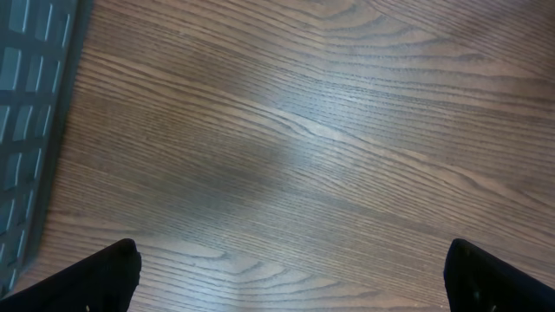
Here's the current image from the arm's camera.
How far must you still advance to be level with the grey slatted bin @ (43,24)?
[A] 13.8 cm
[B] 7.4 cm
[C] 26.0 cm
A
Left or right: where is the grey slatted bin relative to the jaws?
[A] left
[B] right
A
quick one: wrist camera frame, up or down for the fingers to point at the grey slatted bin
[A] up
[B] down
A
